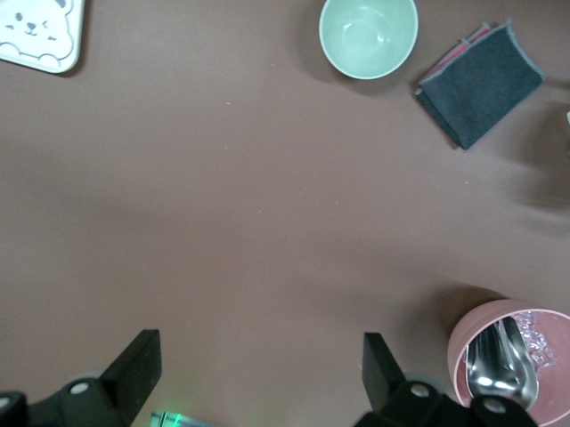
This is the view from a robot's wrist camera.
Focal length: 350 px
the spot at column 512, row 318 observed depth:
50 cm.
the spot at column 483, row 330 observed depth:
51 cm.
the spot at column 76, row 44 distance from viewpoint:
47 cm.
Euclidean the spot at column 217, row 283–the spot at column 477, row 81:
48 cm.
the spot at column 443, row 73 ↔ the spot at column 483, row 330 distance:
38 cm.
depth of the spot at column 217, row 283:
55 cm.
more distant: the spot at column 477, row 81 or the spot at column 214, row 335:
The spot at column 214, row 335.
